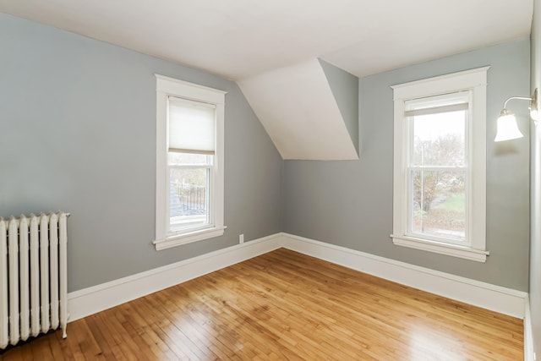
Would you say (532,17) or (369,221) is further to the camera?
(369,221)

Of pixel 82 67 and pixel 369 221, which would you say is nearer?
pixel 82 67

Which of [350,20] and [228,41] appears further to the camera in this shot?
[228,41]

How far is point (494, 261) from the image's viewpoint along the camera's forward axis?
261cm

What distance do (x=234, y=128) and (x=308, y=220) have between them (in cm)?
178

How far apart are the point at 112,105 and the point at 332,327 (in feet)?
9.44

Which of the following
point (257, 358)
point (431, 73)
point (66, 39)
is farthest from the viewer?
point (431, 73)

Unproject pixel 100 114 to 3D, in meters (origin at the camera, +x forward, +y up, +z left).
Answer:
(2.54, 0.62, 1.60)

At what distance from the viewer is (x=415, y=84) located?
3.03m

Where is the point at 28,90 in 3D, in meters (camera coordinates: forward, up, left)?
(2.18, 0.72, 1.94)

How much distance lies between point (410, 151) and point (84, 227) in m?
3.49

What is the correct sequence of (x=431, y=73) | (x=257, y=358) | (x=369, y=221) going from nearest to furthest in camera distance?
(x=257, y=358), (x=431, y=73), (x=369, y=221)

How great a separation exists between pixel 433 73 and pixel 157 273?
370 cm

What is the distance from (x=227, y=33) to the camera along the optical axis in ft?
7.75

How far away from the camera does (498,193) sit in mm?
2576

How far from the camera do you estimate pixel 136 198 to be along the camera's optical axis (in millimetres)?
2809

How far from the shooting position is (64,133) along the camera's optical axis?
7.72ft

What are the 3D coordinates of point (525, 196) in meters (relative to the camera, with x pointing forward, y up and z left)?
(2.44, -0.14, -2.30)

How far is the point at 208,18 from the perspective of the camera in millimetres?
2121

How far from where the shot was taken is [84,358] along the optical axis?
76.9 inches

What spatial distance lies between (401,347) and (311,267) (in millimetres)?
1676

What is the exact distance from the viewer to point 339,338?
218 cm

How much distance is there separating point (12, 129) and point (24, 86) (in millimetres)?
358
